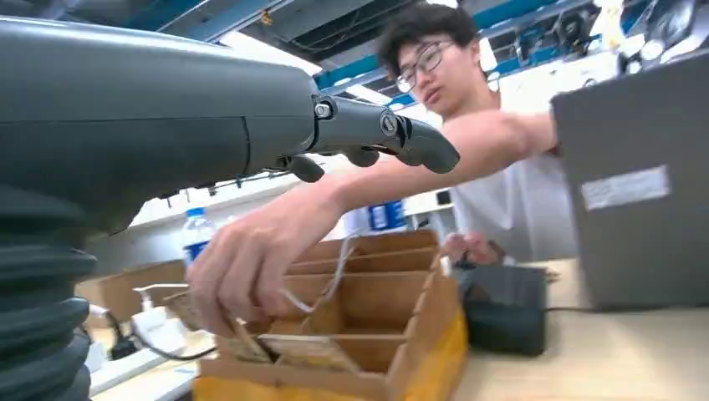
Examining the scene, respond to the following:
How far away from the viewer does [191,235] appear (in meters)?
0.64

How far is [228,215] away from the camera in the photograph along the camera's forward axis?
3.209 feet

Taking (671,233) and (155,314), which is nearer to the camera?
(671,233)

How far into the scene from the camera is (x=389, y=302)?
1.087ft

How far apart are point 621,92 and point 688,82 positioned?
4.6 centimetres

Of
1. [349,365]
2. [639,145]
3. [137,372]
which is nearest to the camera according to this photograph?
[349,365]

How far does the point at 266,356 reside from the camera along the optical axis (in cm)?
28.8

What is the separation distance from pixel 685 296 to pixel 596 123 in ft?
0.67

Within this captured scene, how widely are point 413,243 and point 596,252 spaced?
19.8 centimetres

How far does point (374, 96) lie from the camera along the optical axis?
552.9 cm

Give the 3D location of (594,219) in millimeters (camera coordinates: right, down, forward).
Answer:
(242, 18, 365)

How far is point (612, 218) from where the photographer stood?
359 mm

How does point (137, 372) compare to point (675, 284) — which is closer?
point (675, 284)

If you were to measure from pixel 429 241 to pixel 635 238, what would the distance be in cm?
21.0

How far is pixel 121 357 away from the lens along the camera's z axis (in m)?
0.52

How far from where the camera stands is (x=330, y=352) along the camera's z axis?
228mm

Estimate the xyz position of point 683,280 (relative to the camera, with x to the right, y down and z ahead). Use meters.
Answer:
(0.325, 0.078, 0.355)
